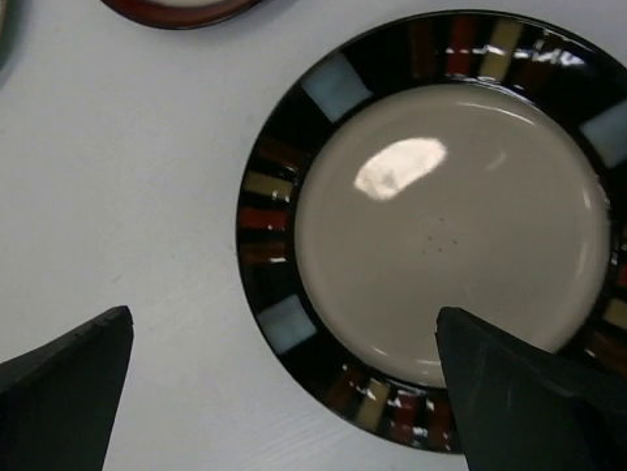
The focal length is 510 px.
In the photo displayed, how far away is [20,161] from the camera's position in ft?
1.217

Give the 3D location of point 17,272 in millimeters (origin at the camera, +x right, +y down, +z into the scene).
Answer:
(-230, 28, 384)

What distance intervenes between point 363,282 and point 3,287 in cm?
29.0

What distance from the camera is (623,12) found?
0.800 feet

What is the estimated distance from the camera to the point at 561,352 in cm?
26.0

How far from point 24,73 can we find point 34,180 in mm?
78

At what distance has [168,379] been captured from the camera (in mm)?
348

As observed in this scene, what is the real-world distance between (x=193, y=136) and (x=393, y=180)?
0.427ft

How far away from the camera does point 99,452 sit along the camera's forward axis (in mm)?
121

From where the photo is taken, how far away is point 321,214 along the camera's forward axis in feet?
0.968

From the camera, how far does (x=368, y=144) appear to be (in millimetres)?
281

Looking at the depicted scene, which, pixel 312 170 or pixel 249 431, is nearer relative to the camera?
pixel 312 170

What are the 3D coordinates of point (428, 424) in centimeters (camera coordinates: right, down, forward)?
(6.1, 10.2, 27.6)

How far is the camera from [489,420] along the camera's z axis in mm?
114

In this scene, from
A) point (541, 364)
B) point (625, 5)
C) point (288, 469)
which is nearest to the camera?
point (541, 364)

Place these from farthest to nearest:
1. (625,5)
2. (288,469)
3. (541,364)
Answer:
1. (288,469)
2. (625,5)
3. (541,364)

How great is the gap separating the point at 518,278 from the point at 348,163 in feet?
0.351

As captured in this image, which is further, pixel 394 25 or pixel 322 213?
pixel 322 213

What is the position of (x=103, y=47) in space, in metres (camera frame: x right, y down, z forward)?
(-0.141, -0.126, 0.338)

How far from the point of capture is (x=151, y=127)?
332 millimetres

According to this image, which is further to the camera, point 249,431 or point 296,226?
point 249,431

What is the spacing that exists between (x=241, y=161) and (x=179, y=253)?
7.6cm

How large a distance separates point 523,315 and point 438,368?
0.053 m
